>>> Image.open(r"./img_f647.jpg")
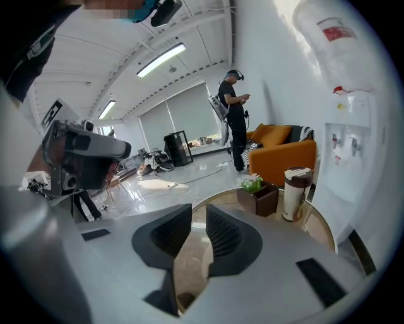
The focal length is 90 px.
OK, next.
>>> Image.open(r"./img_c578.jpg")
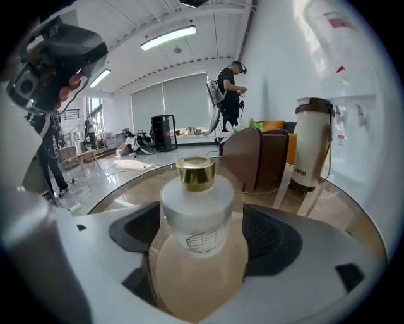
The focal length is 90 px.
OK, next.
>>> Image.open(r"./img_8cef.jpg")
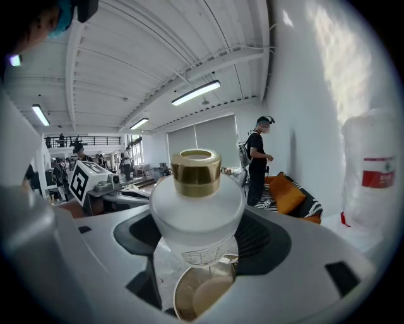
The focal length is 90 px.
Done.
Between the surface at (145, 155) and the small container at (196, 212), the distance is 6.08 m.
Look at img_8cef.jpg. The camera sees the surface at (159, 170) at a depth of 4.28 m.
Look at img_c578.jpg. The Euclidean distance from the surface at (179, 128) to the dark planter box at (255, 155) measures 3.46 m.
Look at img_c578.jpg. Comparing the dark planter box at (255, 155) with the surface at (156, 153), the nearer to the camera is the dark planter box at (255, 155).
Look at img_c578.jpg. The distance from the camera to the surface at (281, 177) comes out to 0.20 m.
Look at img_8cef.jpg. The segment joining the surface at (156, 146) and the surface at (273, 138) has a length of 5.15 m.
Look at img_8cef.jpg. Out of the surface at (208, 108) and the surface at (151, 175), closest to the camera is the surface at (208, 108).
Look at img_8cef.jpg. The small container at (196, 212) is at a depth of 0.05 m.
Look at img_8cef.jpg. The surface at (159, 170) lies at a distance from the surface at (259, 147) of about 4.25 m.
